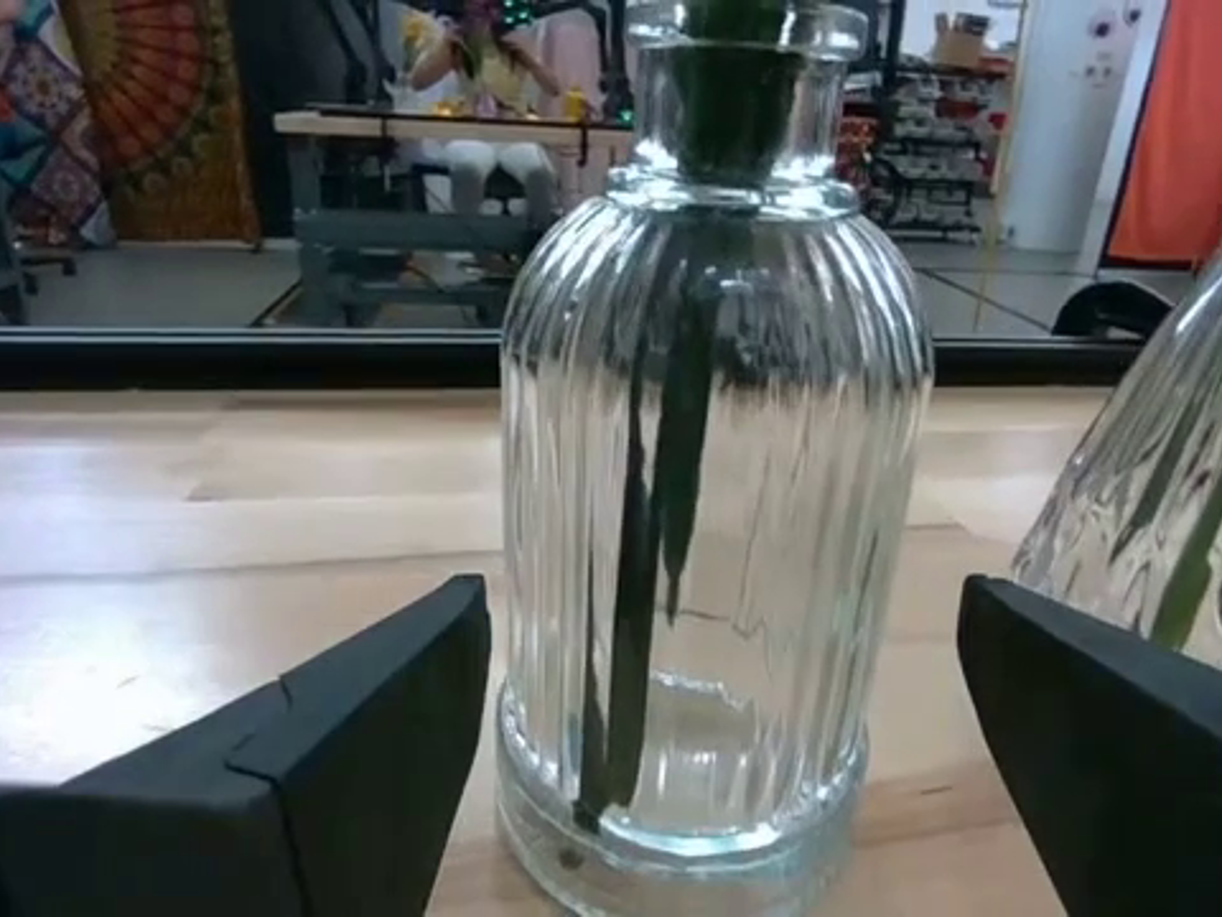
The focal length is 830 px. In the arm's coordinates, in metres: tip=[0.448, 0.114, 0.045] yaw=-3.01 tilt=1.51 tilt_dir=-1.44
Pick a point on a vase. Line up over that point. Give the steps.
Vase: at (716, 365)
Going straight down, the gripper lands at: (730, 610)
Error right in the image ≈ -0.007 m
Error up in the image ≈ -0.001 m
Image right, in the arm's axes = (cos(yaw), sin(yaw)) = (cos(-3.01), sin(-3.01)) = (-0.991, -0.131)
Image up, in the arm's axes = (-sin(yaw), cos(yaw)) = (0.131, -0.991)
Move = error right × image right + error up × image up = -0.007 × (-0.991, -0.131) + (-0.001) × (0.131, -0.991) = (0.007, 0.002) m
New position = tip + move = (0.448, 0.114) + (0.007, 0.002) = (0.455, 0.116) m
Distance to move = √(0.007² + 0.002²) = 0.007 m
Lined up before moving (within 0.02 m)? 0.007 < 0.02, so yes
